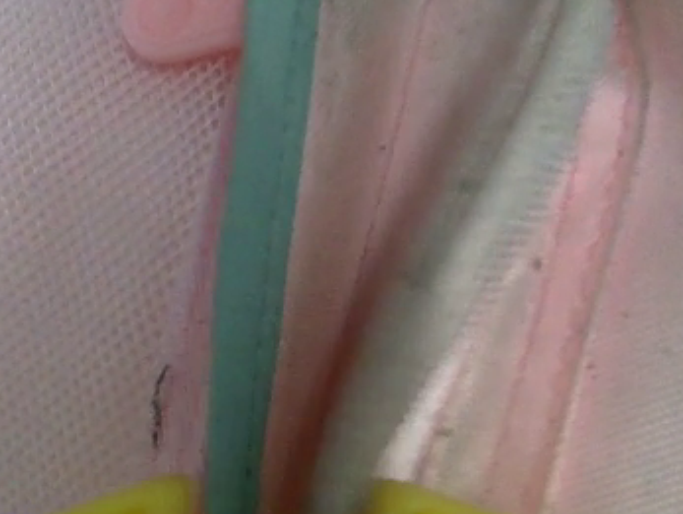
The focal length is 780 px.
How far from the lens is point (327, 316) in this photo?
102 millimetres

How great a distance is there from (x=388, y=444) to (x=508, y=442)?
0.066 feet

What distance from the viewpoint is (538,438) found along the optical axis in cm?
10.4

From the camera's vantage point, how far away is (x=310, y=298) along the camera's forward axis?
0.334ft

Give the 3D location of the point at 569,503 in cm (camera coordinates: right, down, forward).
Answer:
(3.0, 3.2, 10.4)

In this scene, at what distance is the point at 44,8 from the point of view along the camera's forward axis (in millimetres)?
122

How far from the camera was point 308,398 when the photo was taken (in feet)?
0.326

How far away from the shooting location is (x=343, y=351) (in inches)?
3.92

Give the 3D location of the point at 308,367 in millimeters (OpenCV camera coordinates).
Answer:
(-4, 14, 100)

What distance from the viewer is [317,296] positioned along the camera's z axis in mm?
102

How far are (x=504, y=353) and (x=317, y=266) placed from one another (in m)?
0.026

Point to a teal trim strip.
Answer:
[268,150]

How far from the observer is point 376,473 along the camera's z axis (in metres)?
0.090
